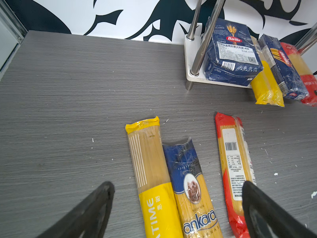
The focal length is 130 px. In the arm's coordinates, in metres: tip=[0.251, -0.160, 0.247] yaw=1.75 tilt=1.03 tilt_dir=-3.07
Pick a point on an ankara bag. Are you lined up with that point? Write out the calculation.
Ankara bag: at (194, 191)
Spot straight below the gripper: (156, 198)
Gap right in the image ≈ 0.084 m
Gap up in the image ≈ 0.011 m
Image right, in the arm's axes = (cos(yaw), sin(yaw)) = (cos(1.75), sin(1.75)) = (-0.178, 0.984)
Image up, in the arm's axes = (-sin(yaw), cos(yaw)) = (-0.984, -0.178)
Move = gap right × image right + gap up × image up = 0.084 × (-0.178, 0.984) + 0.011 × (-0.984, -0.178) = (-0.026, 0.081) m
Target = tip + move = (0.251, -0.160) + (-0.026, 0.081) = (0.225, -0.079) m
Distance to move = √((-0.026)² + 0.081²) = 0.085 m
Lined up (within 0.02 m)? 0.085 ≥ 0.02, so no
